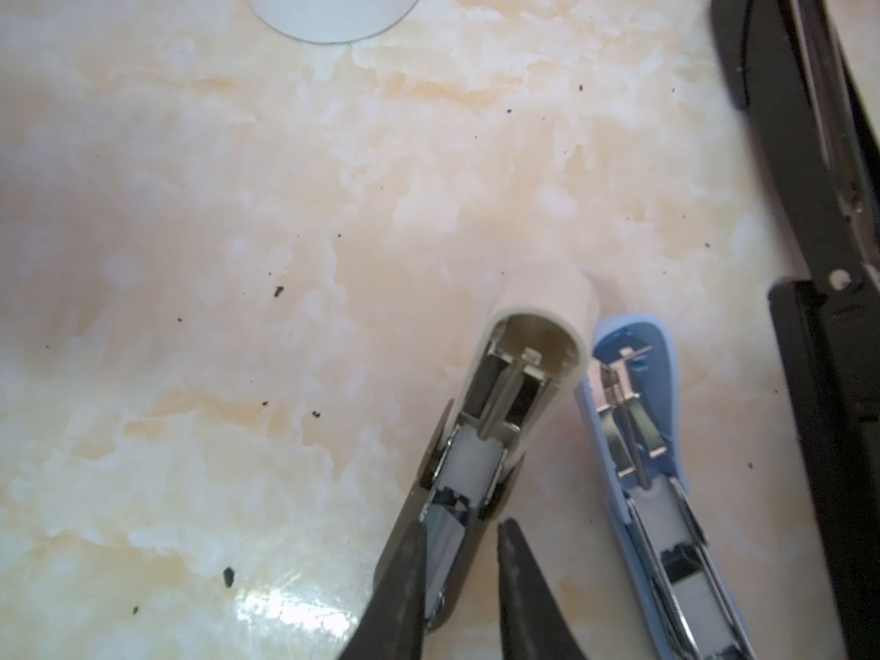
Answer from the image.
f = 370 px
Query: Viewed upside down, would the long black stapler @ (843, 297) look lower in the photo than the blue stapler @ (641, 457)?
Result: yes
Query: After a horizontal flip (left swapped with right), which half of the image would the long black stapler @ (843, 297) be in, right or left?
Result: left
Query: Suppose the blue stapler @ (641, 457) and the long black stapler @ (843, 297) swapped spots. In the image, which side of the long black stapler @ (843, 297) would the blue stapler @ (641, 457) then be on: right or left?
Result: right
Query: Scanning the image from right to left, would you reach the blue stapler @ (641, 457) before or after the gripper?
Result: before
